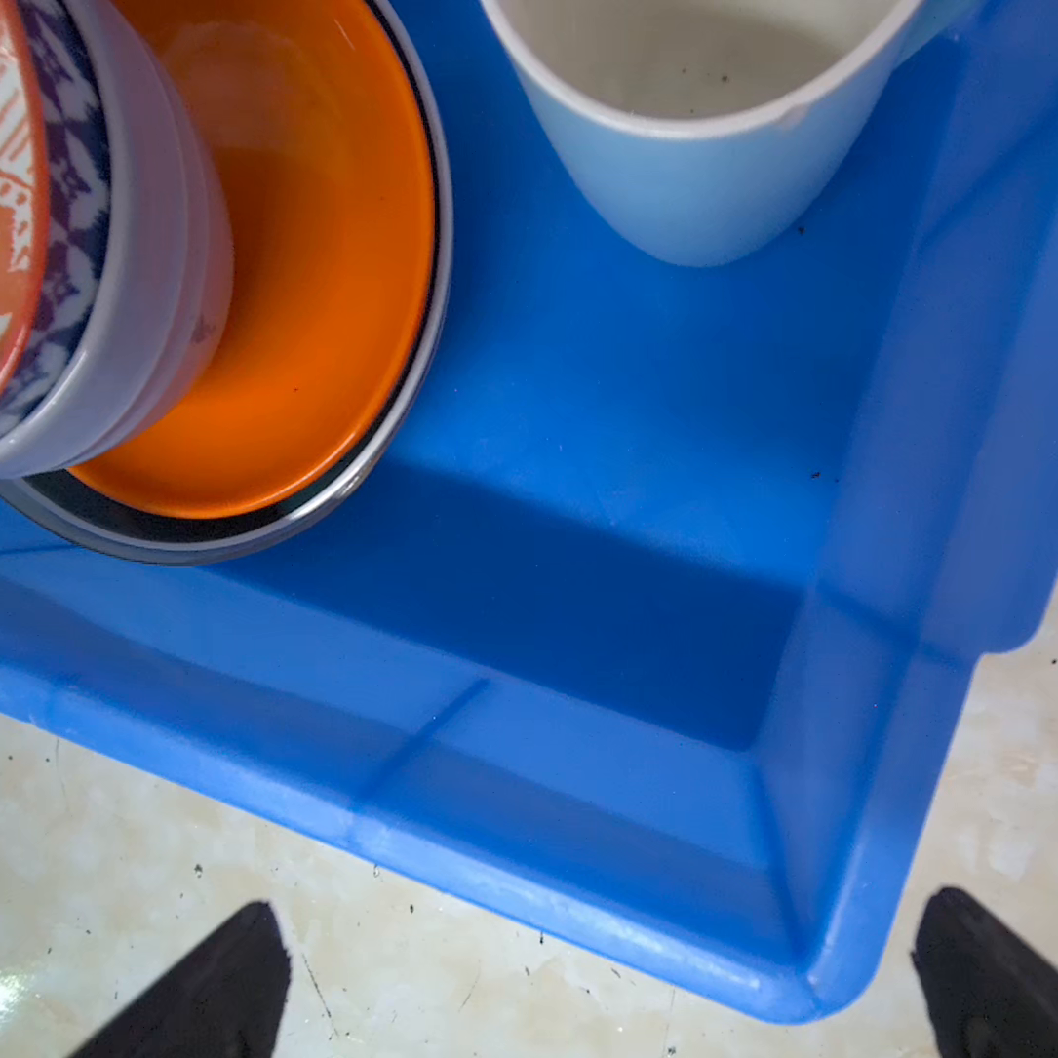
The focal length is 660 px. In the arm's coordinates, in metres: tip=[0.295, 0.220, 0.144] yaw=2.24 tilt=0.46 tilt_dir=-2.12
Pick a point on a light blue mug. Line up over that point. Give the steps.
Light blue mug: at (755, 115)
Where the gripper would land: (660, 698)
Offset right in the picture ≈ 0.023 m
Offset up in the picture ≈ 0.118 m
Picture right, in the arm's axes = (cos(yaw), sin(yaw)) = (cos(2.24), sin(2.24)) = (-0.620, 0.784)
Picture up, in the arm's axes = (-sin(yaw), cos(yaw)) = (-0.784, -0.620)
Move = offset right * picture right + offset up * picture up = 0.023 * (-0.620, 0.784) + 0.118 * (-0.784, -0.620) = (-0.107, -0.055) m
Target = tip + move = (0.295, 0.220) + (-0.107, -0.055) = (0.188, 0.165) m
Distance to move = sqrt((-0.107)^2 + (-0.055)^2) = 0.120 m
Lined up before moving (within 0.02 m)? 0.120 >= 0.02, so no
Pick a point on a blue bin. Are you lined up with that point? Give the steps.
Blue bin: at (592, 680)
Where the gripper would land: (660, 698)
Offset right in the picture ≈ -0.024 m
Offset up in the picture ≈ 0.005 m
Picture right, in the arm's axes = (cos(yaw), sin(yaw)) = (cos(2.24), sin(2.24)) = (-0.620, 0.784)
Picture up, in the arm's axes = (-sin(yaw), cos(yaw)) = (-0.784, -0.620)
Move = offset right * picture right + offset up * picture up = -0.024 * (-0.620, 0.784) + 0.005 * (-0.784, -0.620) = (0.011, -0.022) m
Target = tip + move = (0.295, 0.220) + (0.011, -0.022) = (0.306, 0.198) m
Distance to move = sqrt(0.011^2 + (-0.022)^2) = 0.025 m
Lined up (within 0.02 m)? 0.025 >= 0.02, so no
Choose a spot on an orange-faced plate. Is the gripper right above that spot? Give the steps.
Orange-faced plate: at (287, 70)
Where the gripper would land: (660, 698)
Offset right in the picture ≈ -0.104 m
Offset up in the picture ≈ 0.177 m
Picture right, in the arm's axes = (cos(yaw), sin(yaw)) = (cos(2.24), sin(2.24)) = (-0.620, 0.784)
Picture up, in the arm's axes = (-sin(yaw), cos(yaw)) = (-0.784, -0.620)
Move = offset right * picture right + offset up * picture up = -0.104 * (-0.620, 0.784) + 0.177 * (-0.784, -0.620) = (-0.074, -0.191) m
Target = tip + move = (0.295, 0.220) + (-0.074, -0.191) = (0.221, 0.029) m
Distance to move = sqrt((-0.074)^2 + (-0.191)^2) = 0.205 m
Lined up (within 0.02 m)? 0.205 >= 0.02, so no
